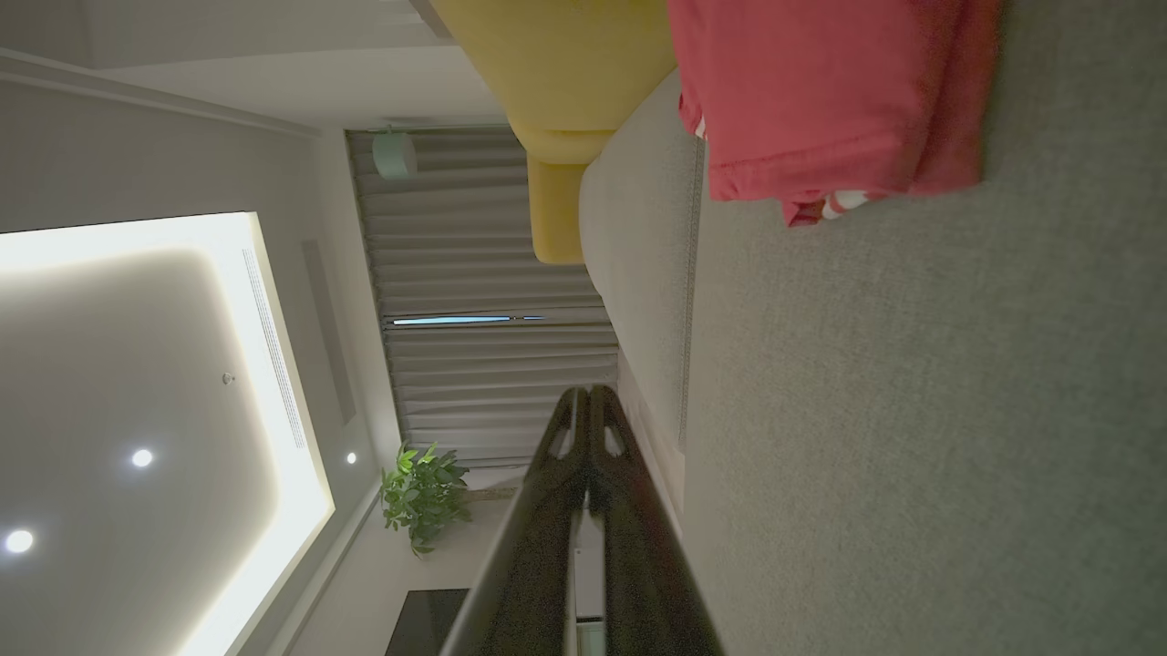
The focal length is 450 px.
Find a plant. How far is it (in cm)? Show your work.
Location: (423, 486)
Endpoints: (421, 457), (429, 552)
Span in pixels = √((429 - 421)² + (552 - 457)²) = 95 px
Physical span ≈ 72.2 cm
Distance = focal length × physical span / span in pixels = 450 × 72.2 / 95 = 342.0 cm
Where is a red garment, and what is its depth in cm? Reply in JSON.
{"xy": [836, 85], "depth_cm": 13.2}
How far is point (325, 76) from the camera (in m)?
1.807
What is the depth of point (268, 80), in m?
1.813
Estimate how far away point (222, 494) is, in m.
2.579
